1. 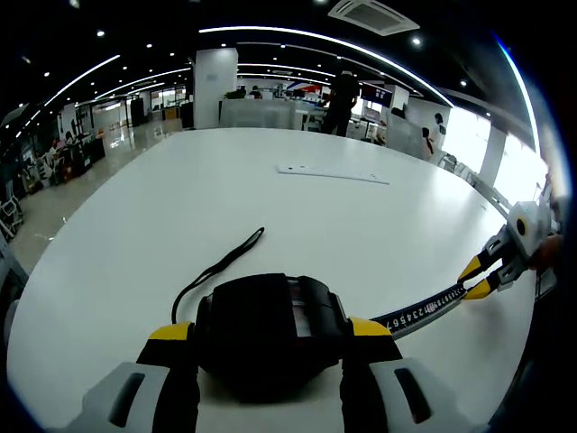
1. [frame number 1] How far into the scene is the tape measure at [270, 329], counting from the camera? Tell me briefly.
Roughly 2.5 inches from the viewpoint.
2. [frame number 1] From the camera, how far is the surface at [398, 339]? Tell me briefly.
It's about 5.2 inches away.
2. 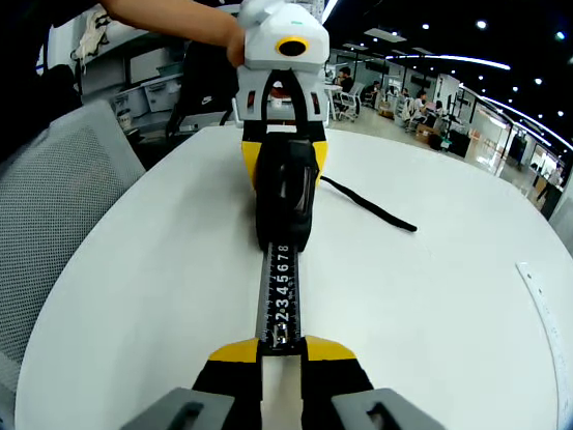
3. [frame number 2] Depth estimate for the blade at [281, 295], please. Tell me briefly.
Depth: 5.3 inches.
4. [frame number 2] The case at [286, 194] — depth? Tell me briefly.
That's 6.1 inches.
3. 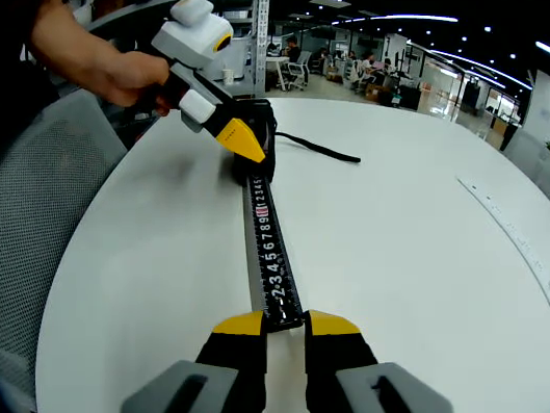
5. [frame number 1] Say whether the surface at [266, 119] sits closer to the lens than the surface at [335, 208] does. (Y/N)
N
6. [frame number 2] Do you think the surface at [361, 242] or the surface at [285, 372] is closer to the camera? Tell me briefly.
It's the surface at [285, 372].
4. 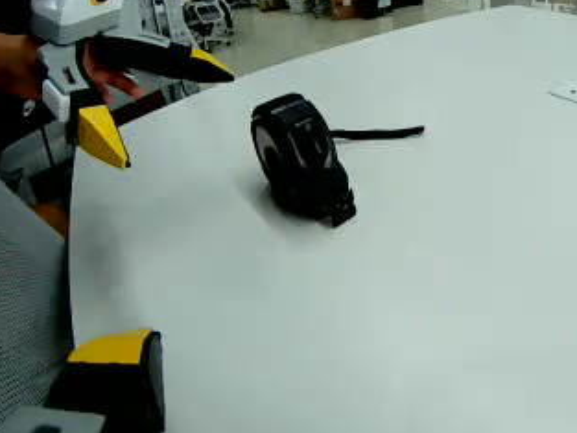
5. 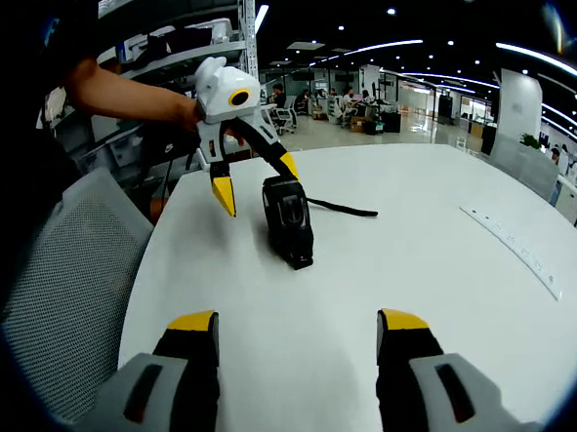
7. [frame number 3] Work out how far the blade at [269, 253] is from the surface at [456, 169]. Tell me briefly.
I'd say 16.1 inches.
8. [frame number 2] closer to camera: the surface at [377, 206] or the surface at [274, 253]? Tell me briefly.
The surface at [274, 253] is closer.
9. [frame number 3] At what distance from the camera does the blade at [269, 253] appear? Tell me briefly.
The blade at [269, 253] sits about 6.0 inches away.
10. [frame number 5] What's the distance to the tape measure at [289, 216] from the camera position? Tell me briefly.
The camera is 8.7 inches from the tape measure at [289, 216].
